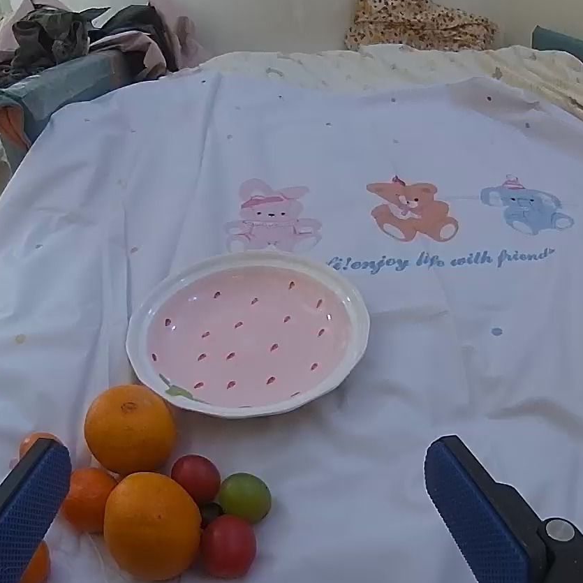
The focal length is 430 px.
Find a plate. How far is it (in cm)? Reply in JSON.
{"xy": [248, 334], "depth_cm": 37.7}
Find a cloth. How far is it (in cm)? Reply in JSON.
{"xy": [388, 12], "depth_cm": 126.4}
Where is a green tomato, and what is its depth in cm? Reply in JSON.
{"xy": [244, 495], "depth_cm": 24.2}
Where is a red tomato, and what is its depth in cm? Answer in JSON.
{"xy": [229, 545], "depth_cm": 21.2}
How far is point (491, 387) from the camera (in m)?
0.288
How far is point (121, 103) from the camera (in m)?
0.730
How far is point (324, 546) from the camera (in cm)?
21.9
